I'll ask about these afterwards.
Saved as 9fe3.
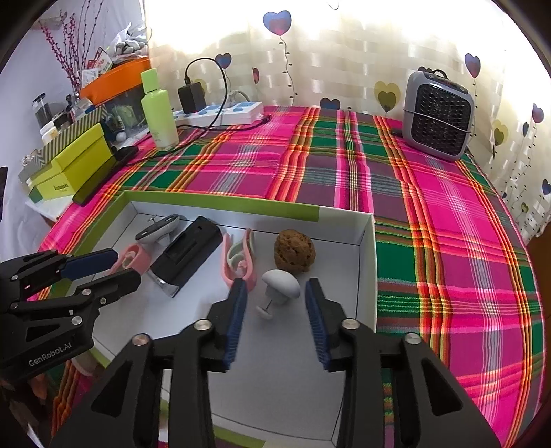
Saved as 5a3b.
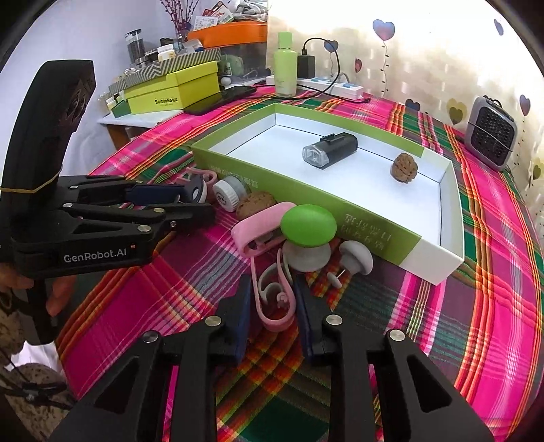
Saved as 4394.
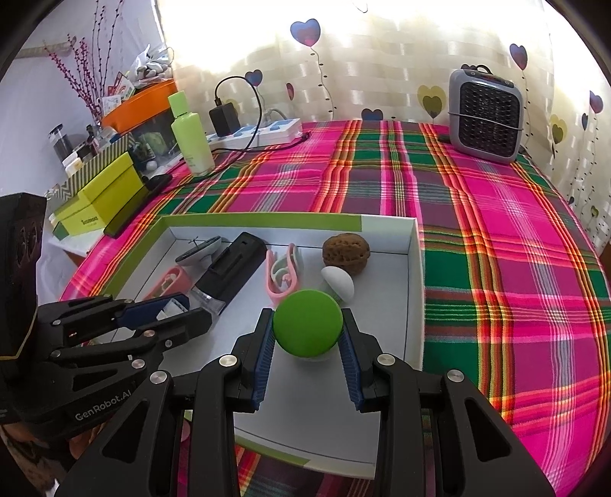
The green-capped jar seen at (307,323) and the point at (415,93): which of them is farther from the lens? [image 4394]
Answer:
The point at (415,93)
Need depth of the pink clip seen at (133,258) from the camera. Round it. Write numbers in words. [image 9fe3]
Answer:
Six inches
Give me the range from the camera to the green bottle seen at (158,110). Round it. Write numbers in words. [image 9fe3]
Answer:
Eleven inches
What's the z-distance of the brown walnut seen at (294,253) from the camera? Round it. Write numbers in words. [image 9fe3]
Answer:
Five inches
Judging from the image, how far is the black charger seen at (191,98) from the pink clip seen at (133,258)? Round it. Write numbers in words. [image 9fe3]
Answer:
Fourteen inches
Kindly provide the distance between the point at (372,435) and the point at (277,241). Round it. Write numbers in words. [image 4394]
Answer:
Six inches
